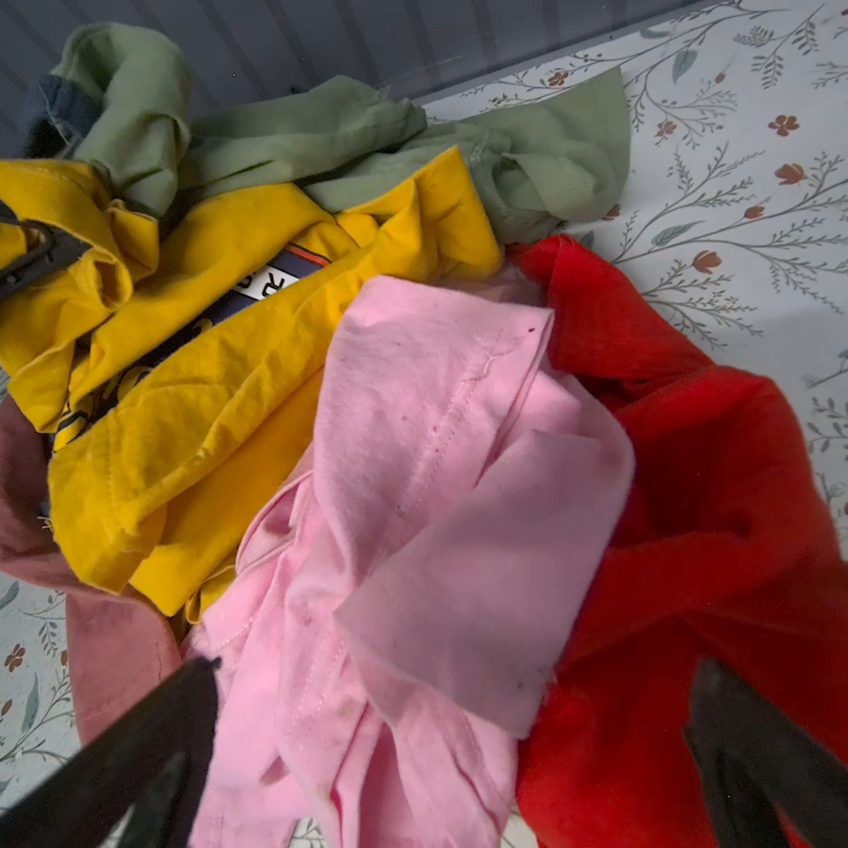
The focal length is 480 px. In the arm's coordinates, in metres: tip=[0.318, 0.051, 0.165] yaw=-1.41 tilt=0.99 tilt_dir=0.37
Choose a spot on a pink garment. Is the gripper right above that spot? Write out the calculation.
Pink garment: at (388, 625)
Spot straight below the gripper: (491, 684)
Offset right in the image ≈ -0.027 m
Offset up in the image ≈ 0.014 m
Image right, in the arm's axes = (cos(yaw), sin(yaw)) = (cos(-1.41), sin(-1.41)) = (0.160, -0.987)
Image up, in the arm's axes = (-sin(yaw), cos(yaw)) = (0.987, 0.160)
Move = offset right · image right + offset up · image up = -0.027 · (0.160, -0.987) + 0.014 · (0.987, 0.160) = (0.009, 0.029) m
New position = tip + move = (0.318, 0.051) + (0.009, 0.029) = (0.327, 0.080) m
Distance to move = √(0.009² + 0.029²) = 0.030 m
Lined up (within 0.02 m)? 0.030 ≥ 0.02, so no
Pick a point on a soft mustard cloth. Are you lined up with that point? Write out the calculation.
Soft mustard cloth: at (166, 481)
Spot straight below the gripper: (491, 684)
Offset right in the image ≈ -0.120 m
Offset up in the image ≈ 0.064 m
Image right, in the arm's axes = (cos(yaw), sin(yaw)) = (cos(-1.41), sin(-1.41)) = (0.160, -0.987)
Image up, in the arm's axes = (-sin(yaw), cos(yaw)) = (0.987, 0.160)
Move = offset right · image right + offset up · image up = -0.120 · (0.160, -0.987) + 0.064 · (0.987, 0.160) = (0.044, 0.129) m
New position = tip + move = (0.318, 0.051) + (0.044, 0.129) = (0.362, 0.180) m
Distance to move = √(0.044² + 0.129²) = 0.136 m
Lined up (within 0.02 m)? 0.136 ≥ 0.02, so no
